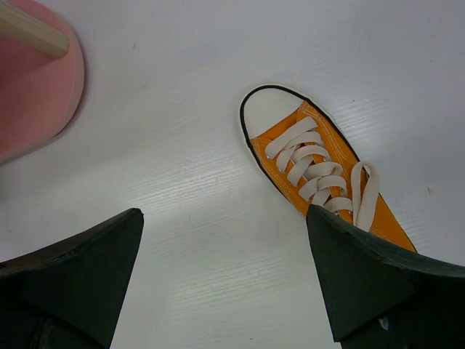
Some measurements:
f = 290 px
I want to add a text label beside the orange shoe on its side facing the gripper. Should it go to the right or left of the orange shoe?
left

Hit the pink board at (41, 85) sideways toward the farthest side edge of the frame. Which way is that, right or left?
right

